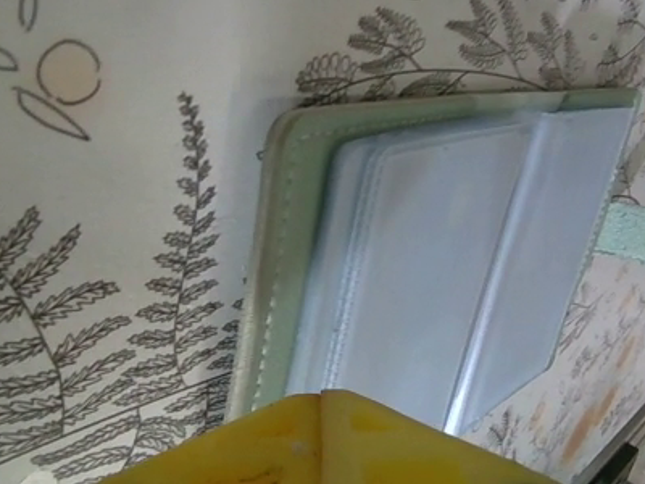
point 632,242 camera range: 228 millimeters
point 547,267 camera range: 187 millimeters
point 386,220 camera range: 109 millimeters
point 515,412 camera range: 252 millimeters
